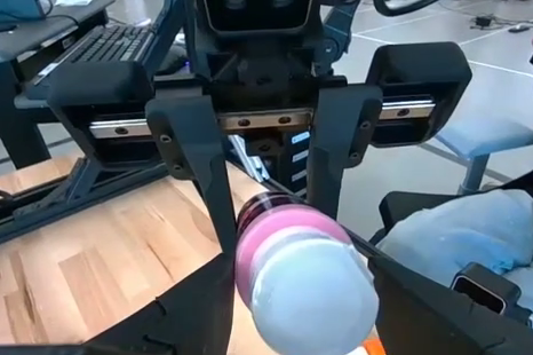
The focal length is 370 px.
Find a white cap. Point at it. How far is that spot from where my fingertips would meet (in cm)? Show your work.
Where the fingertips would meet: pixel (302, 269), depth ≈ 11.0 cm
White cap: pixel (315, 294), depth ≈ 7.8 cm
Forward = object depth - fingertip depth = 7.8 - 11.0 = -3.2 cm
Right of the fingertips ≈ 0.0 cm
Down from the fingertips ≈ 0.0 cm
Straight-line distance = √(forward² + right² + down²) = √((-3.2)² + 0.0² + 0.0²) = 3.2 cm
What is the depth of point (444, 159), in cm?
202.7
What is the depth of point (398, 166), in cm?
197.6
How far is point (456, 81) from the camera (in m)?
0.16
